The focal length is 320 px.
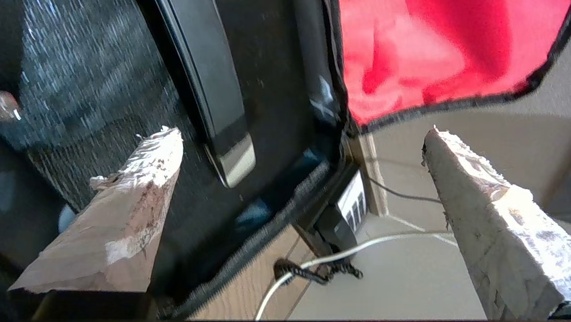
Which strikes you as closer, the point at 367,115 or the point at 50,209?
the point at 50,209

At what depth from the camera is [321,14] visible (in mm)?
219

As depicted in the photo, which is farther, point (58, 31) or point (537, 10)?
point (537, 10)

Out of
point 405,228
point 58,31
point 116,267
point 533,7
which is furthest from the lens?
point 405,228

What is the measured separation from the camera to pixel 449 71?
0.267 m

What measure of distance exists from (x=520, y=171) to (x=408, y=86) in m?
0.239

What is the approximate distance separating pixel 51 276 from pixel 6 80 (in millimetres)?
94

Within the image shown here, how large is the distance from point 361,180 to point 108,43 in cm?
54.1

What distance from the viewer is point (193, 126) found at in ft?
0.589

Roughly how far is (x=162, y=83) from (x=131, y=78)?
0.62 inches

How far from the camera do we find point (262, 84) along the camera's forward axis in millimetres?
213

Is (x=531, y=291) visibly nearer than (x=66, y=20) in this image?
Yes

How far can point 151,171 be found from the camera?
92mm

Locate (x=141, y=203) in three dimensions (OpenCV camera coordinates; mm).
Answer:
(-37, 11, 81)

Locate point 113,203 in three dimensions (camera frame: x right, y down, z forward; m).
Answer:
(-0.043, 0.011, 0.080)

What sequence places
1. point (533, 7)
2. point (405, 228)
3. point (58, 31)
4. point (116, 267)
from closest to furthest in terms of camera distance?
point (116, 267), point (58, 31), point (533, 7), point (405, 228)

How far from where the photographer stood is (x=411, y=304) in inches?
24.71

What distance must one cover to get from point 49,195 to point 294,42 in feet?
0.569

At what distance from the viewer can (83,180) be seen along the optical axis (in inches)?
5.84

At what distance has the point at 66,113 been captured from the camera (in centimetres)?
13.4

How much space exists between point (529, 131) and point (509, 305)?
13.97 inches

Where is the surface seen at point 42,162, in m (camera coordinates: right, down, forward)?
(-0.104, 0.001, 0.133)

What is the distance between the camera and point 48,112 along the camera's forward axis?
0.422 feet
